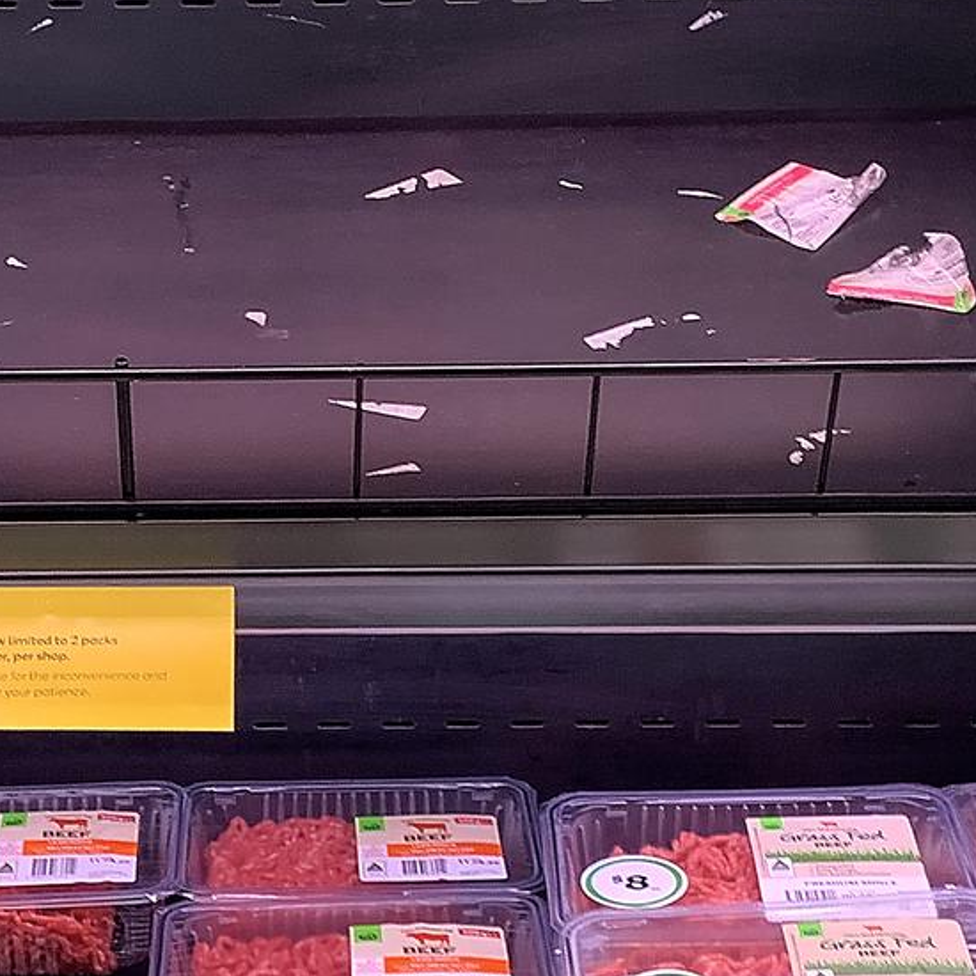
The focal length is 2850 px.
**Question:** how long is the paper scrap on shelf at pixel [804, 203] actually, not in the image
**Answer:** about 0.08 metres

